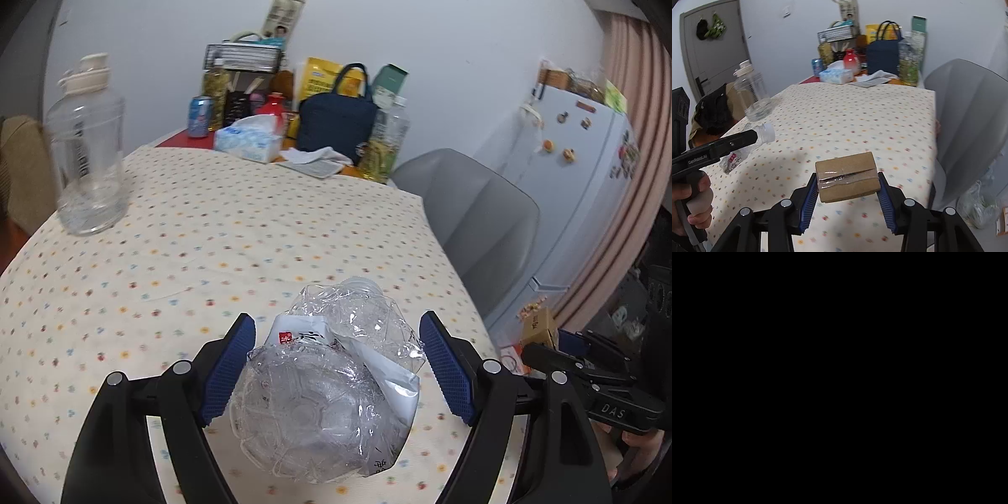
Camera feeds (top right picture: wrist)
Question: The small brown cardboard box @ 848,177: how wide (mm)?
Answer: ~45 mm.

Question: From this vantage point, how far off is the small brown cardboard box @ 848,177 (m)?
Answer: ~0.103 m.

